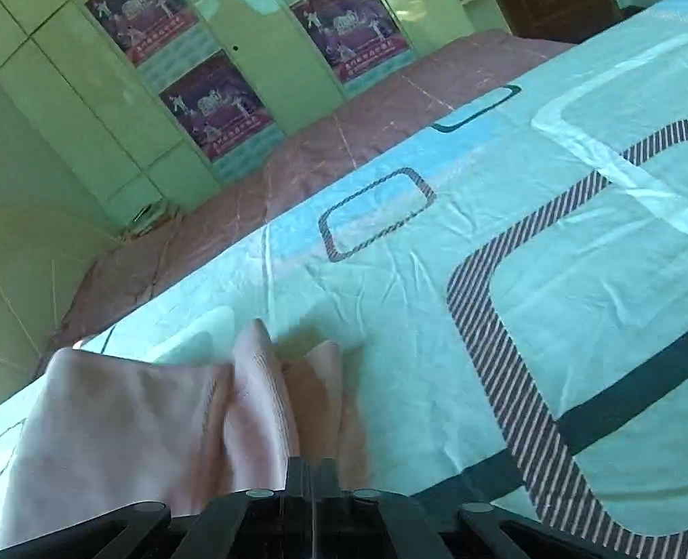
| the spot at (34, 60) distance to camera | 1.975 m. |
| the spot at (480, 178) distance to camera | 0.410 m. |
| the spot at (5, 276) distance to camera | 1.505 m. |
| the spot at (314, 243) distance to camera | 0.477 m. |
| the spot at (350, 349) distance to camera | 0.333 m. |
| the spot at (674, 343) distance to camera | 0.204 m. |
